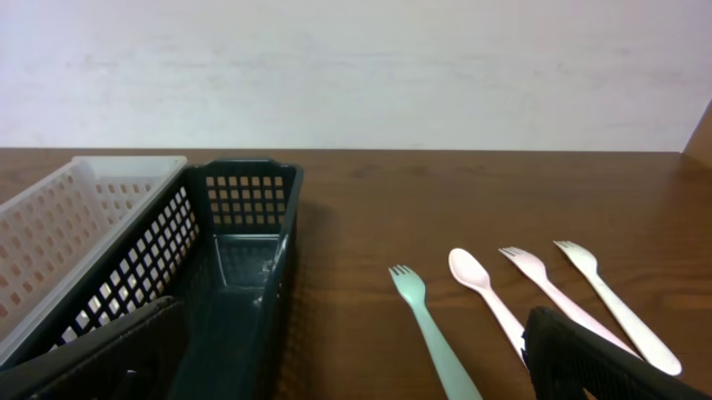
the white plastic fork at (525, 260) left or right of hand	right
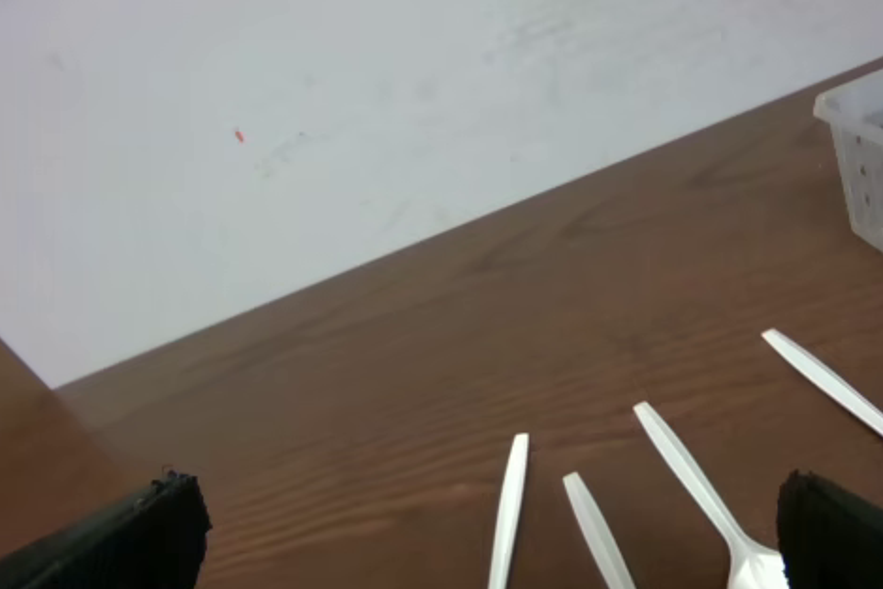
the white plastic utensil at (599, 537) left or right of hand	right
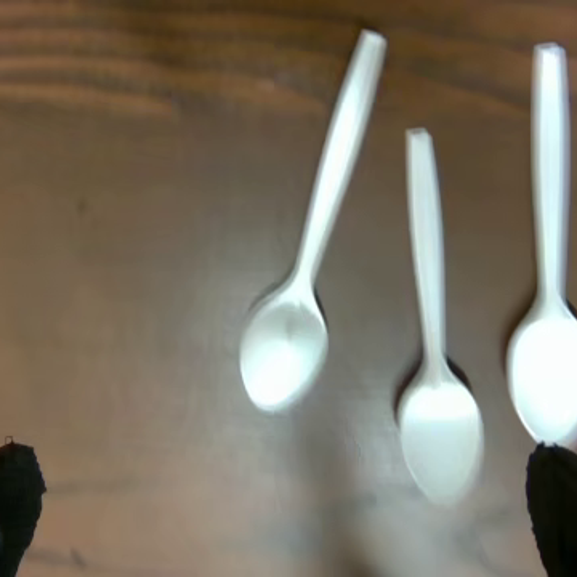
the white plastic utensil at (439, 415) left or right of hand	right
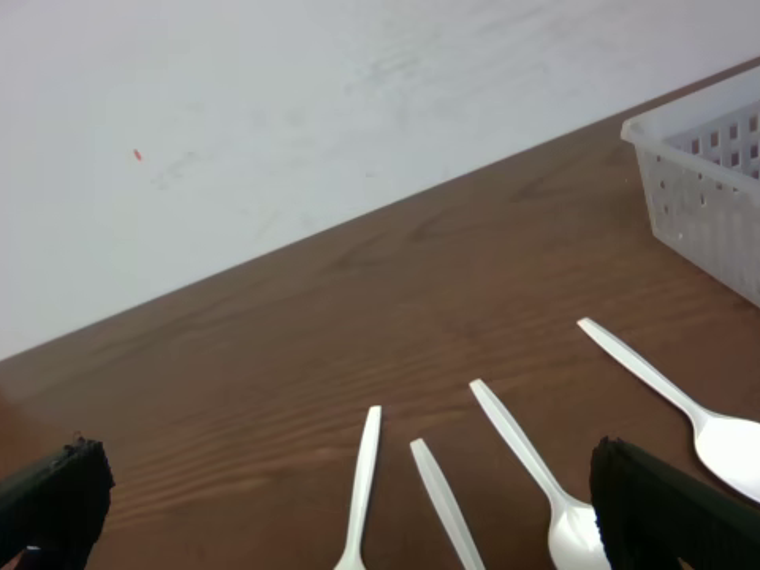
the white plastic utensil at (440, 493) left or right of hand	right
